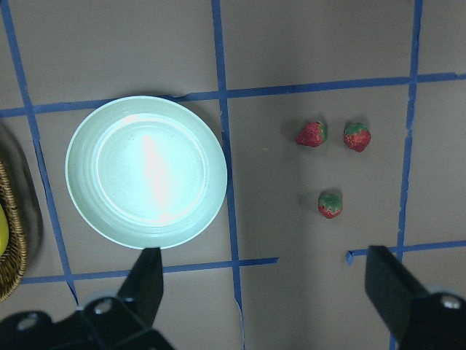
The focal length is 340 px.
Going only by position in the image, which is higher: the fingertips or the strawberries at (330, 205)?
the strawberries at (330, 205)
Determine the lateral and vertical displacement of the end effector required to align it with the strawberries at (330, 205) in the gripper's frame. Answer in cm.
10.1 right and 5.9 down
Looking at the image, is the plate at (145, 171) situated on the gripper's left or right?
left
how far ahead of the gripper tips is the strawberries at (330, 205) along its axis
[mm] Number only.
277
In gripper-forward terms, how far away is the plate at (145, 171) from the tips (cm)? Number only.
27.7
